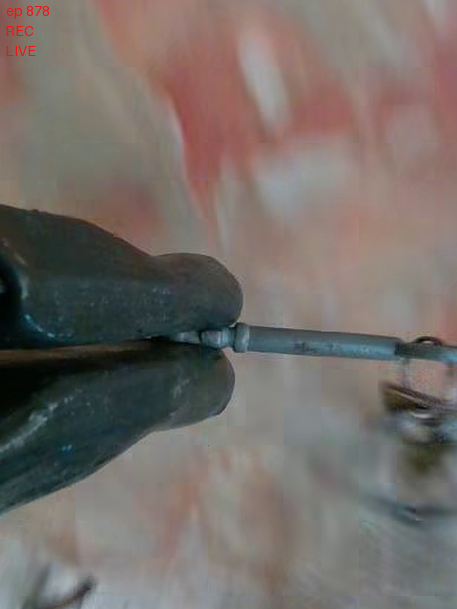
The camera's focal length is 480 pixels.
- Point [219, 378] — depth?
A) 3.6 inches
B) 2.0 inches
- A
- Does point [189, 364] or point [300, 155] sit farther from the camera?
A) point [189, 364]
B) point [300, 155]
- B
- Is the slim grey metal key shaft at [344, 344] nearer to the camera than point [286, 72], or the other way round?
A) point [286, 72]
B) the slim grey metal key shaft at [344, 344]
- B
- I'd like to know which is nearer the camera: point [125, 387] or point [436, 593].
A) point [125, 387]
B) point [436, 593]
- A
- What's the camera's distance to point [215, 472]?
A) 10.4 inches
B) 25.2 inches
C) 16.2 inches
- A
